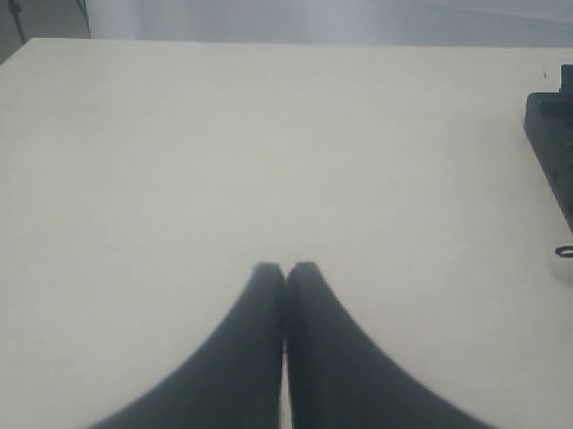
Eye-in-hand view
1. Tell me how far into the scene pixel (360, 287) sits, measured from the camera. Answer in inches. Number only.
14.2
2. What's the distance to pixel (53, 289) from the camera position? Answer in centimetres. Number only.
36.8
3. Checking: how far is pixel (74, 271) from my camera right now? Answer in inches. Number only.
14.9
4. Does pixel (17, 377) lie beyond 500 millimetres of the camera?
Nope
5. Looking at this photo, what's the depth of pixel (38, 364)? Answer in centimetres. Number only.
32.7
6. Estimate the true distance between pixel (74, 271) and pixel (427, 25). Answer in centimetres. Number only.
71.6
